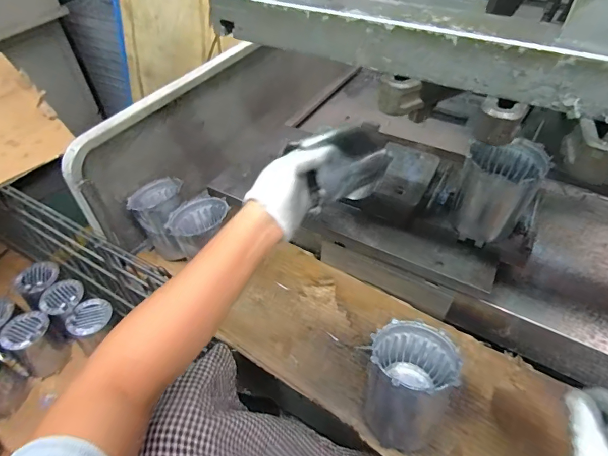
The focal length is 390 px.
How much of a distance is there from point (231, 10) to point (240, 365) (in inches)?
37.30

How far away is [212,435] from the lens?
0.407 meters

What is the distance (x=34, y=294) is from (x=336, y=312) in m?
0.668

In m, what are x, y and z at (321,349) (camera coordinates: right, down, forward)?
(0.025, 0.179, 0.573)

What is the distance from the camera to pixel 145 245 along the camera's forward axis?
727 millimetres

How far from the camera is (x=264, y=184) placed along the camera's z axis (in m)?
0.416

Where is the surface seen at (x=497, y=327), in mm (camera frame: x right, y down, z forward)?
(279, 143, 567)

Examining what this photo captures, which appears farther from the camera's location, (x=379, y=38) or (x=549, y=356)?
(x=549, y=356)

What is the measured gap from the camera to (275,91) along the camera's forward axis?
0.935 metres

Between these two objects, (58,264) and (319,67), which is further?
(319,67)

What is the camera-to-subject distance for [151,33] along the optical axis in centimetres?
180.1

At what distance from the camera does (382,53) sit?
319mm

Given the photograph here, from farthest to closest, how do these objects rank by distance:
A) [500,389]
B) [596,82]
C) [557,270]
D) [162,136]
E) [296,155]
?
1. [162,136]
2. [557,270]
3. [500,389]
4. [296,155]
5. [596,82]

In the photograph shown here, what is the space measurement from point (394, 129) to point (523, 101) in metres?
0.837

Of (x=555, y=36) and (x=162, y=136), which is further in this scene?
(x=162, y=136)

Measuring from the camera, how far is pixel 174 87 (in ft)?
2.082

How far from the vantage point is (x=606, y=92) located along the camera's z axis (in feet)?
0.846

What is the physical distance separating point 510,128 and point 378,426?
355mm

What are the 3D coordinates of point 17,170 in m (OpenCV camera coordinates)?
(-0.540, -0.109, 0.719)

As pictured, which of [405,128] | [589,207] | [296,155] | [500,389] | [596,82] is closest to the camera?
[596,82]

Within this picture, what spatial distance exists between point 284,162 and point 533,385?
1.436ft

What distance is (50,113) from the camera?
0.802 meters

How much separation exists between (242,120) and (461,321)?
0.581 meters
